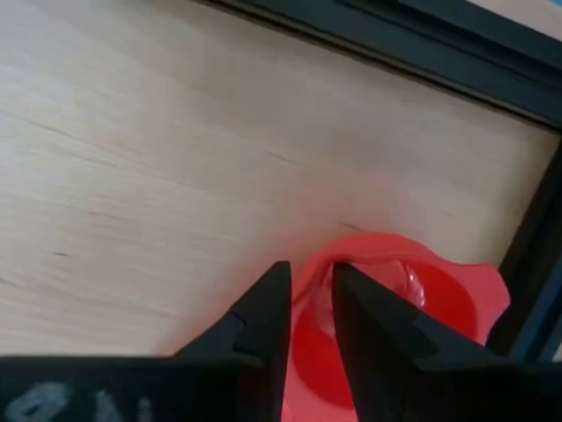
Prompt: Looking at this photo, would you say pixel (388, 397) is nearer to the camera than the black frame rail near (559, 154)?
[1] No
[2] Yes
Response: [2]

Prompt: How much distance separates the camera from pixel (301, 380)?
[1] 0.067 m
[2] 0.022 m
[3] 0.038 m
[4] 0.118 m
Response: [4]

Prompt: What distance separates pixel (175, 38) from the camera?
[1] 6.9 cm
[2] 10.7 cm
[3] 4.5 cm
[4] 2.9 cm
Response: [2]

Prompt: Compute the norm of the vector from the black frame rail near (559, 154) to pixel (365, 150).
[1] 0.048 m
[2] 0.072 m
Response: [2]

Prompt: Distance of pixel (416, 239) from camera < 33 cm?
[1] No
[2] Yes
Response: [2]

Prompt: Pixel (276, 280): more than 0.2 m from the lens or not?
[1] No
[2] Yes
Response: [1]

